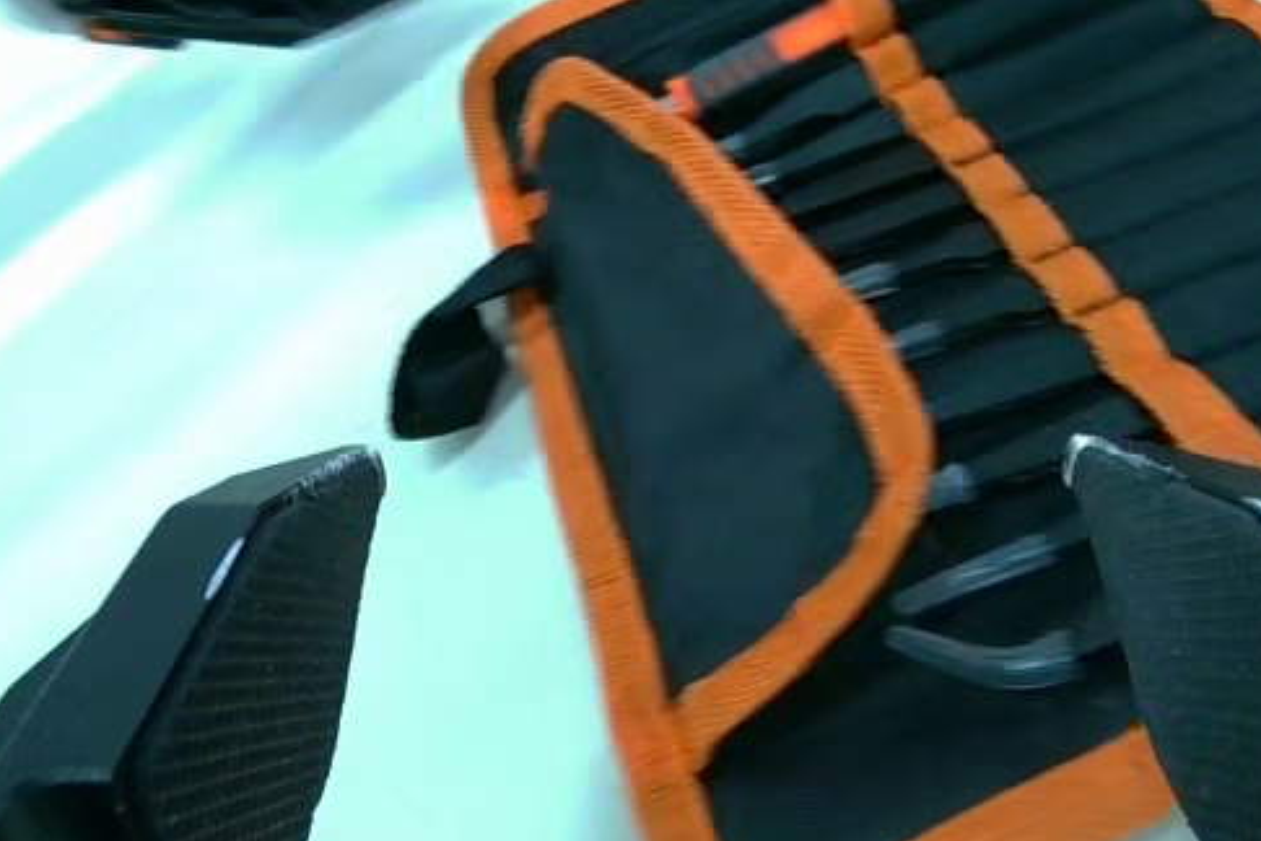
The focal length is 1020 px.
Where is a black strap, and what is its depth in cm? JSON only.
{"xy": [450, 375], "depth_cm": 19.5}
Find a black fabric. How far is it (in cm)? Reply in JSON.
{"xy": [738, 465], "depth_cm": 15.9}
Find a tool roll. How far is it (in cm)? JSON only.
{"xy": [927, 172], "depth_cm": 19.2}
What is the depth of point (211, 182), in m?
0.315
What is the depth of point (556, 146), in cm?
23.5
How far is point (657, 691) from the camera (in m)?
0.146
